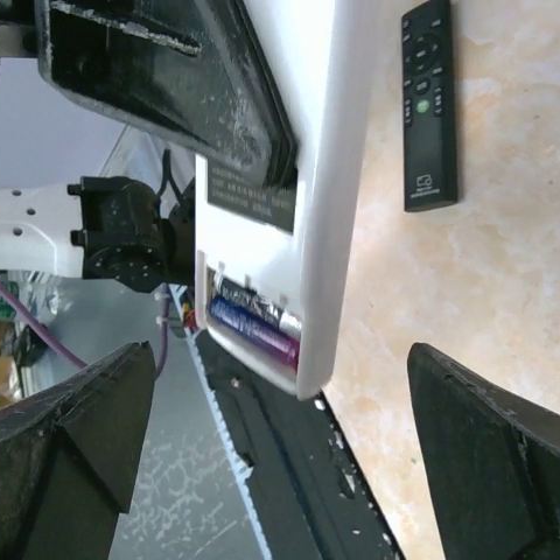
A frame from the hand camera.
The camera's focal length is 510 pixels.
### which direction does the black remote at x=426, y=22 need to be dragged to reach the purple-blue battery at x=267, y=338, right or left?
left

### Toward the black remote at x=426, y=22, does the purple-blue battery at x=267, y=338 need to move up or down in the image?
up

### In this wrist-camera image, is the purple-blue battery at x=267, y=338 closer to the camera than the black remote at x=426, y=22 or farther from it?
closer

